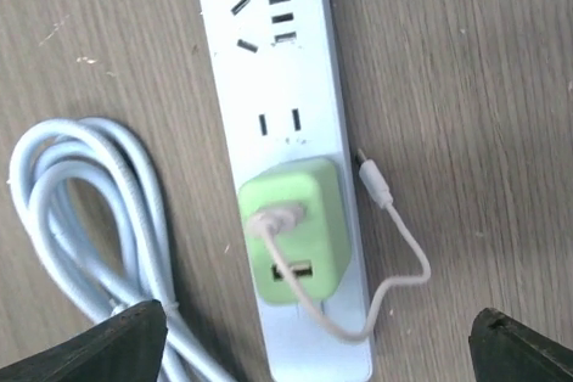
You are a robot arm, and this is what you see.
the green adapter lateral displacement from the jaws	5 mm to the left
TCP approach distance the socket seen at [265, 7]	101 mm
the green adapter forward distance from tips along the gripper's pointing direction	32 mm
the socket seen at [265, 7] offset left or right of the fingertips	18 mm to the left
